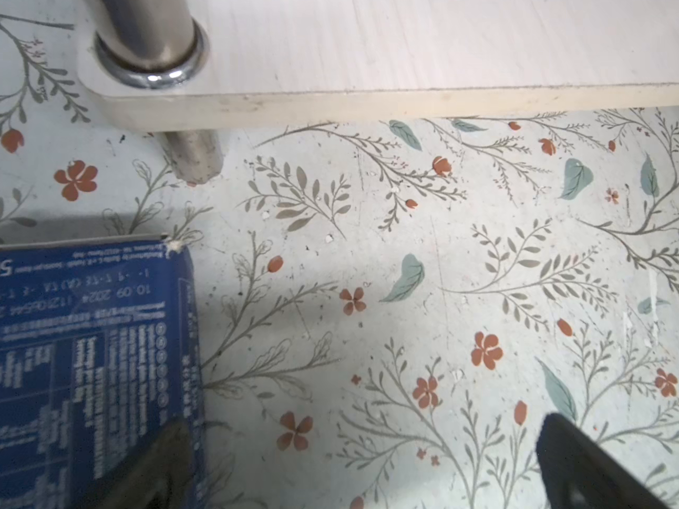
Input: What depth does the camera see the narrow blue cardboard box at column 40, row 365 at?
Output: From the lens, the narrow blue cardboard box at column 40, row 365 is about 0.101 metres away.
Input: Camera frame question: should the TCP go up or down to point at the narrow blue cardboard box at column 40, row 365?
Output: In the camera picture, the vertical way to aim at the narrow blue cardboard box at column 40, row 365 is up.
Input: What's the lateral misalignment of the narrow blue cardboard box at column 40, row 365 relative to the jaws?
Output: Lining my fingers up with the narrow blue cardboard box at column 40, row 365 takes a sideways move of 0.092 metres left.
